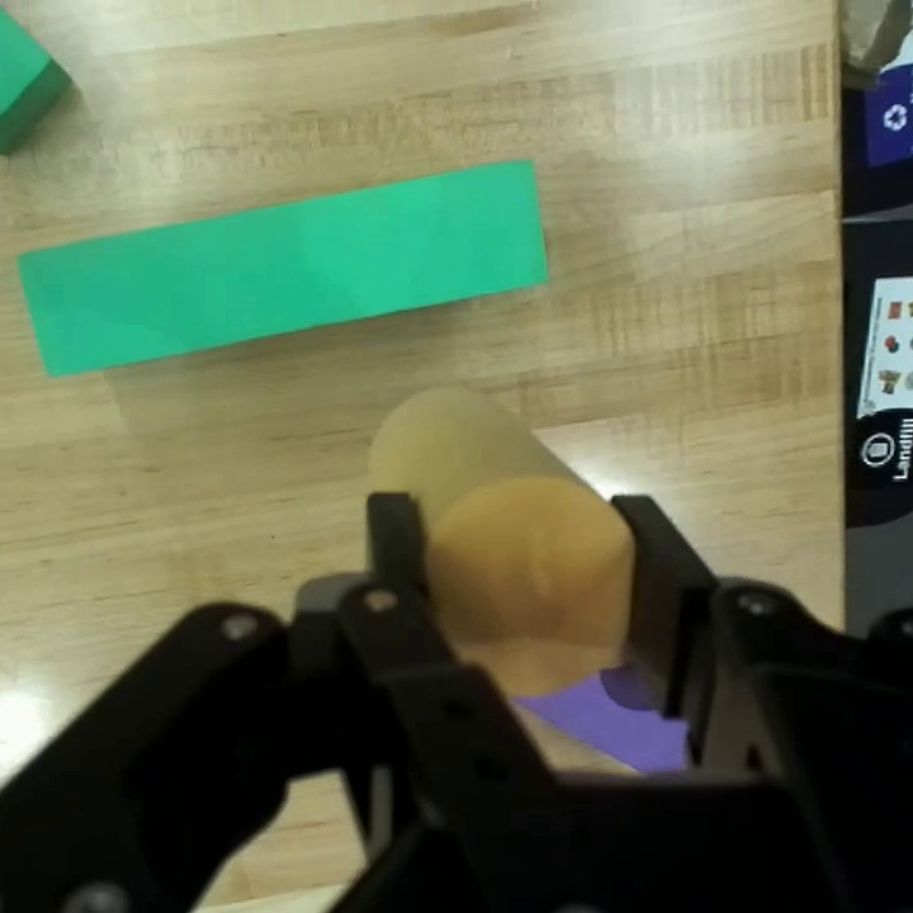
**From the image, estimate how long the long green arch block at pixel (285,269) really is. Use m. Round it. Number only.**
0.15

**the depth at the purple block at pixel (615,729) in m? Round it. Number only.**
0.35

**distance camera the orange cylinder at pixel (531,590)
Use m. Round it. Number only.**
0.15

**Give me the depth of the long green arch block at pixel (285,269). Use m. Round it. Number only.**
0.27

**Is the long green arch block at pixel (285,269)'s width under 0.015m? Yes or no?**
no

